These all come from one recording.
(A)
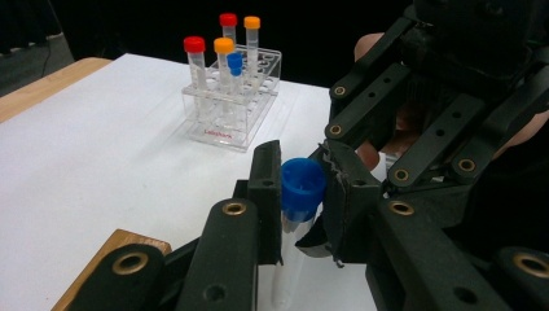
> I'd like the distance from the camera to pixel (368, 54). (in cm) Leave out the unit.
13.9
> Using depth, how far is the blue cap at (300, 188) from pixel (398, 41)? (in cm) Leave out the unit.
9.5
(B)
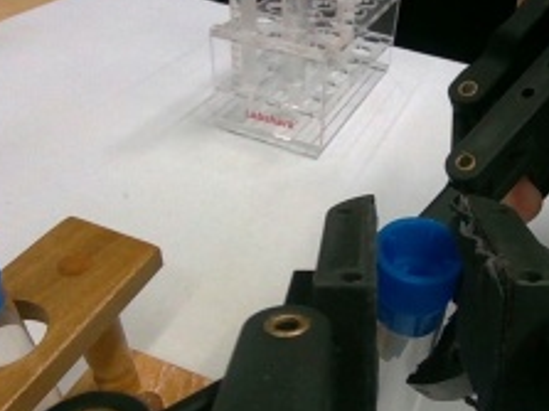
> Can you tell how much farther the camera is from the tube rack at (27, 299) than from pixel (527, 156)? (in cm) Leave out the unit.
3.2
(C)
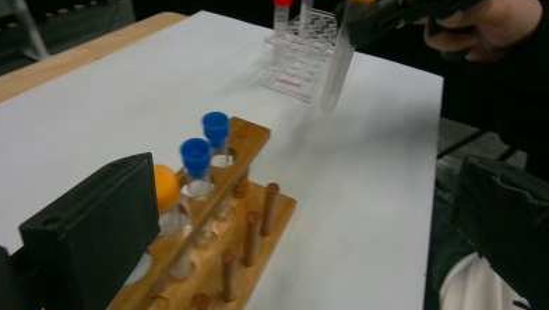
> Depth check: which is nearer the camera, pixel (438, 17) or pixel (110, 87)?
pixel (438, 17)
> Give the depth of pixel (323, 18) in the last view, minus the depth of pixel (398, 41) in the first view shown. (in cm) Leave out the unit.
34.6
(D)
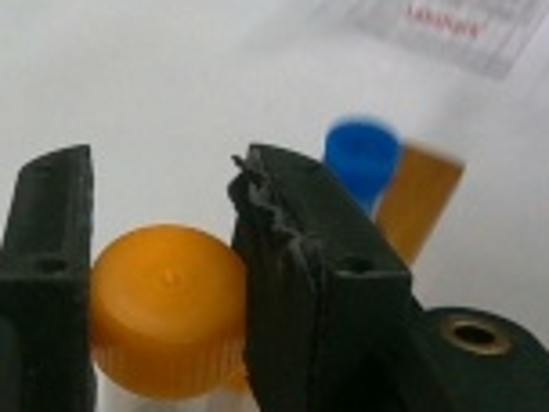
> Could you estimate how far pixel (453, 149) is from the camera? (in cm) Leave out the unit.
38.1
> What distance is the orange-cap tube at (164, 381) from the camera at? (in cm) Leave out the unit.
8.7
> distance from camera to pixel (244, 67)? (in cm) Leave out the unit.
41.1
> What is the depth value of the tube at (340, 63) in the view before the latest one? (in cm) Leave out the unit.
24.9
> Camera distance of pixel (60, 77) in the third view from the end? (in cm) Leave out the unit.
44.4
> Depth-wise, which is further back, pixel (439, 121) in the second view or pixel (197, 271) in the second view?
pixel (439, 121) in the second view
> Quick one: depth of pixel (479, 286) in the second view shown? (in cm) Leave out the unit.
7.6
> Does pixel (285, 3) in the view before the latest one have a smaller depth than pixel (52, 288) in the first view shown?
no
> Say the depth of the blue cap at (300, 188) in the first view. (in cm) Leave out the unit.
9.5
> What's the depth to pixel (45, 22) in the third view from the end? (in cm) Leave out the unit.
52.0
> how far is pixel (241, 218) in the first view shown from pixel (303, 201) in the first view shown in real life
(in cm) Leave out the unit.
3.1
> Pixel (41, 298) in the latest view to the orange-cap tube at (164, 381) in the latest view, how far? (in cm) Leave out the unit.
2.1
